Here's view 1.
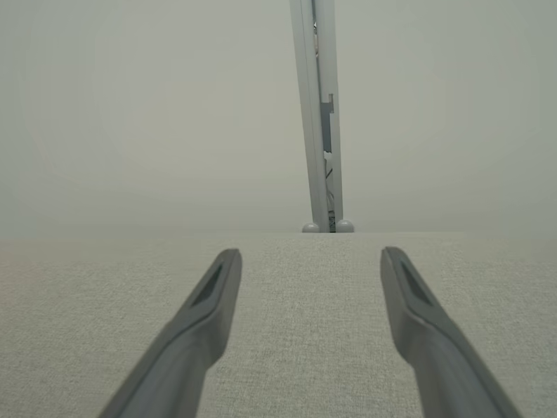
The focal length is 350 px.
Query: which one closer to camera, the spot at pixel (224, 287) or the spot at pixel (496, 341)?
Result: the spot at pixel (224, 287)
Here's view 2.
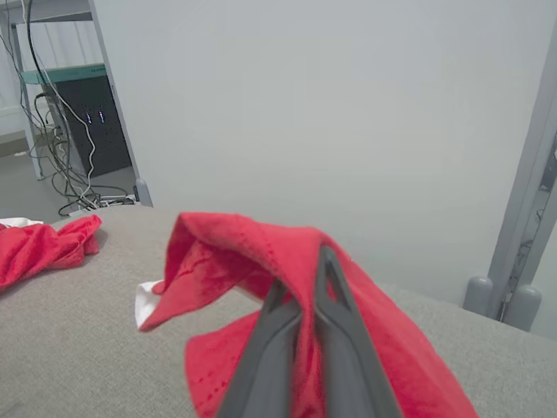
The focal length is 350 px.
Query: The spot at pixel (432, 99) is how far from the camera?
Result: 51.7 centimeters
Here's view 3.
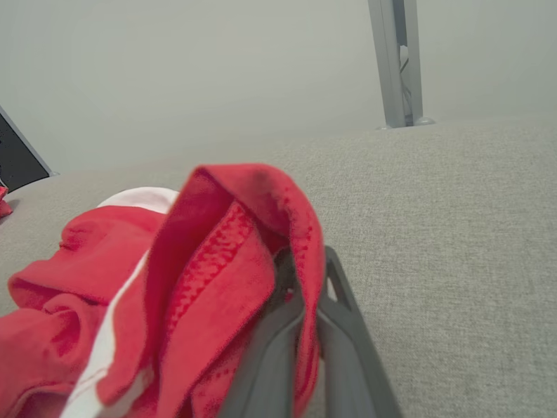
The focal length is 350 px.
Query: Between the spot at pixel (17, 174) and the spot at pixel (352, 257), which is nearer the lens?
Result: the spot at pixel (352, 257)
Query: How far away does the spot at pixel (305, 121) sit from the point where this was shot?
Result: 69.4 centimeters
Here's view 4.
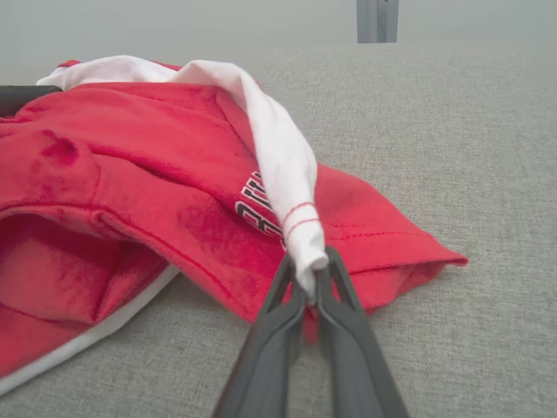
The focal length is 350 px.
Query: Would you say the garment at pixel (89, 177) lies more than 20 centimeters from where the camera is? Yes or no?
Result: no
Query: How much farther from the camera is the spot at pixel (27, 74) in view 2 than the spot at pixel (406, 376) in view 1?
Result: 124.5 centimeters
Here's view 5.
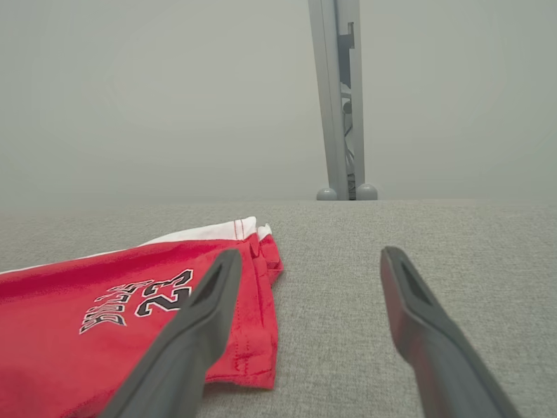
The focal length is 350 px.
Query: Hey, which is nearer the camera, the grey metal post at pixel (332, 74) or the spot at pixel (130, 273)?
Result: the spot at pixel (130, 273)
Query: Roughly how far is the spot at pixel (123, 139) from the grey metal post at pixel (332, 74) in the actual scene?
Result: 42.3 centimeters
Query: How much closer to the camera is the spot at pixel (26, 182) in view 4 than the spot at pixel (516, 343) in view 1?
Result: 13.1 centimeters
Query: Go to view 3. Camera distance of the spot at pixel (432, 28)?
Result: 53.4 centimeters
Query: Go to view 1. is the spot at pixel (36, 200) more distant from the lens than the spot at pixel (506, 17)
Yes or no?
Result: yes
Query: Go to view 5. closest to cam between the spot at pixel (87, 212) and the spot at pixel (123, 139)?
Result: the spot at pixel (87, 212)
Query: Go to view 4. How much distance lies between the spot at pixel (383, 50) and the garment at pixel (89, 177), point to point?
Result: 28.6 centimeters
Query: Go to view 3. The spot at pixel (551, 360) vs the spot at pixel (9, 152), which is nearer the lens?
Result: the spot at pixel (551, 360)
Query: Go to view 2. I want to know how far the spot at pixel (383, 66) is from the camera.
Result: 54.4 centimeters
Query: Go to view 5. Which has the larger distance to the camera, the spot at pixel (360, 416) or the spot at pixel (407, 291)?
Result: the spot at pixel (360, 416)
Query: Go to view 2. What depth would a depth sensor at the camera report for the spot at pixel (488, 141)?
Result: 48.8 centimeters
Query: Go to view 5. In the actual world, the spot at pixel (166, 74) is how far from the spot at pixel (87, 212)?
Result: 31.0 centimeters
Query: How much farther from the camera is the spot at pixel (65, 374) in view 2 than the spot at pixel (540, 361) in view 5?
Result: 12.8 centimeters
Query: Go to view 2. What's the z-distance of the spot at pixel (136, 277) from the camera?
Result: 40.4 centimeters
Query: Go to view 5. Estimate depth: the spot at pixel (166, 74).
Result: 62.1 centimeters
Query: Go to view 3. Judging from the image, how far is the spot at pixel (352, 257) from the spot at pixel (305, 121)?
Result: 52.9 centimeters
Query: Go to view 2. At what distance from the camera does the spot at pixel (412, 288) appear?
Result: 65.5 centimeters
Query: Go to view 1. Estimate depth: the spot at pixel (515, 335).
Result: 24.7 centimeters
